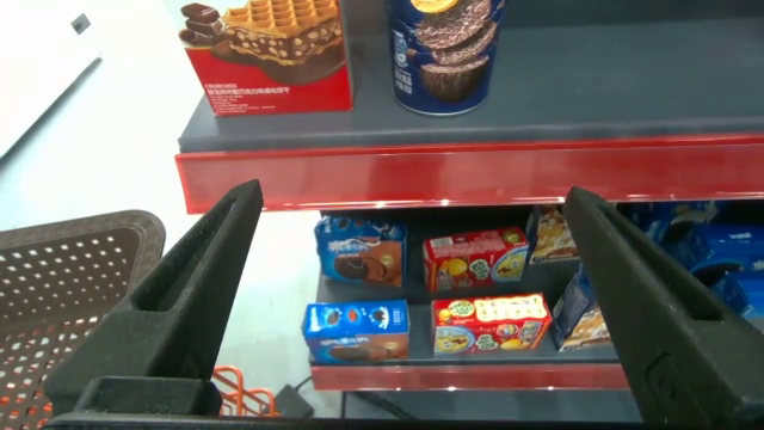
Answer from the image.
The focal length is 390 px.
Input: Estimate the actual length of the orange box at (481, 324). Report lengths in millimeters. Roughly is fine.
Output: 140 mm
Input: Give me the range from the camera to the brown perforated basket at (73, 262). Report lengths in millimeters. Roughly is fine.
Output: 270 mm
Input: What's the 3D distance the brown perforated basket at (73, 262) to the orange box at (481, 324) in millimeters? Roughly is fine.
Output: 396 mm
